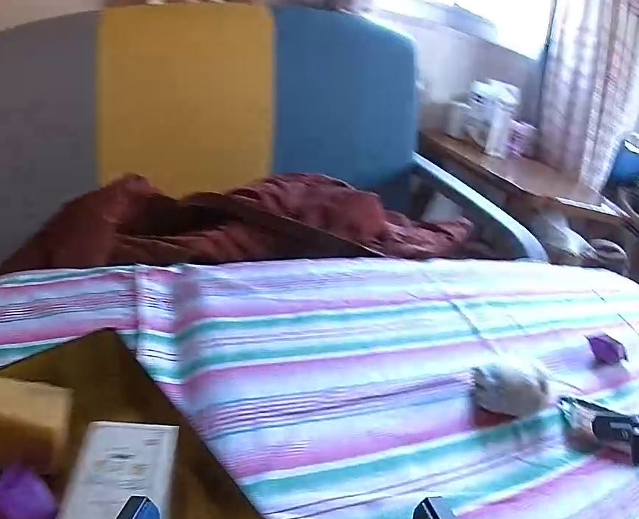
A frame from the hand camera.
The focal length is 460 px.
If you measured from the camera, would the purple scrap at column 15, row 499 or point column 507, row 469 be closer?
the purple scrap at column 15, row 499

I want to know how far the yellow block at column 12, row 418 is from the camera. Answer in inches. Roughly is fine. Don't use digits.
nine inches

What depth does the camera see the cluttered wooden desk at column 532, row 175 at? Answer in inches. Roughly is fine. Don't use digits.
forty-nine inches

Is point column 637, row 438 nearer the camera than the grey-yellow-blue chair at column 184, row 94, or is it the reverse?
point column 637, row 438

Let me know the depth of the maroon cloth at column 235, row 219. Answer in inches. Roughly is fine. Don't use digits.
twenty-five inches

